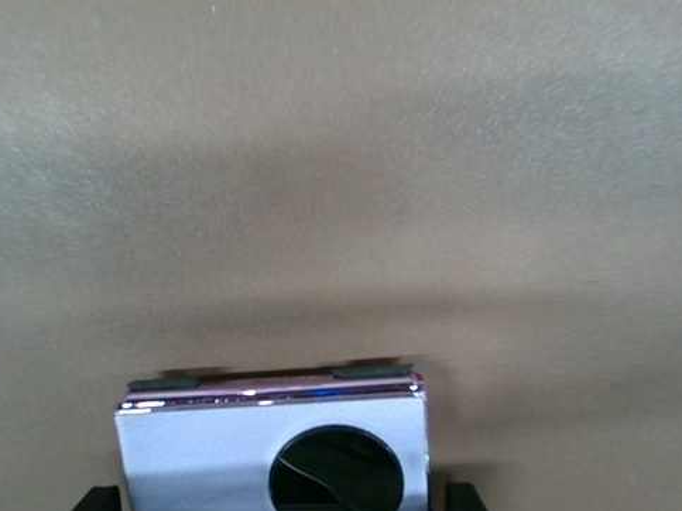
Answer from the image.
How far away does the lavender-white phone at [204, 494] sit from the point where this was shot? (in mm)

130 mm.

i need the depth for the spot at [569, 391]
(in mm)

140 mm.

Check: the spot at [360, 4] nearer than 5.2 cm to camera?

No.

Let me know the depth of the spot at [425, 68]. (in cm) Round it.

13 cm.

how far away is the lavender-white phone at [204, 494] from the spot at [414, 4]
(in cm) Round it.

12 cm.

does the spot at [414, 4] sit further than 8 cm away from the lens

Yes.

